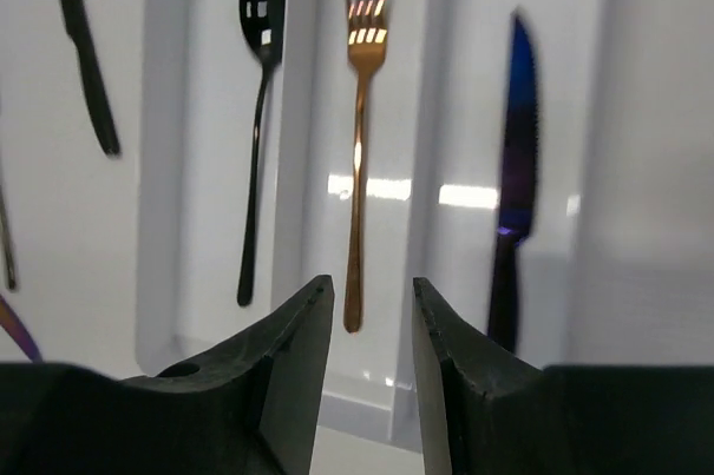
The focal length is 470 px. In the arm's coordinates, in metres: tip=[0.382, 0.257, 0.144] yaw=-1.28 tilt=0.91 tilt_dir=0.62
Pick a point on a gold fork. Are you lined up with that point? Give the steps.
Gold fork: pixel (366, 2)
Where the gripper would land if lowered vertically: (464, 258)
Error right in the image ≈ -0.057 m
Error up in the image ≈ 0.149 m
Image right, in the arm's axes = (cos(yaw), sin(yaw)) = (cos(-1.28), sin(-1.28)) = (0.287, -0.958)
Image up, in the arm's axes = (-sin(yaw), cos(yaw)) = (0.958, 0.287)
Move = error right * image right + error up * image up = -0.057 * (0.287, -0.958) + 0.149 * (0.958, 0.287) = (0.126, 0.097) m
New position = tip + move = (0.382, 0.257) + (0.126, 0.097) = (0.508, 0.354) m
Length of the move = sqrt(0.126^2 + 0.097^2) = 0.159 m
Lined up (within 0.02 m)? 0.159 >= 0.02, so no
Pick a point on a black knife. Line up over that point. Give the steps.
Black knife: pixel (72, 1)
Where the gripper would land if lowered vertically: (464, 258)
Error right in the image ≈ -0.321 m
Error up in the image ≈ 0.197 m
Image right, in the arm's axes = (cos(yaw), sin(yaw)) = (cos(-1.28), sin(-1.28)) = (0.287, -0.958)
Image up, in the arm's axes = (-sin(yaw), cos(yaw)) = (0.958, 0.287)
Move = error right * image right + error up * image up = -0.321 * (0.287, -0.958) + 0.197 * (0.958, 0.287) = (0.097, 0.364) m
New position = tip + move = (0.382, 0.257) + (0.097, 0.364) = (0.479, 0.621) m
Length of the move = sqrt(0.097^2 + 0.364^2) = 0.377 m
Lined up before moving (within 0.02 m)? 0.377 >= 0.02, so no
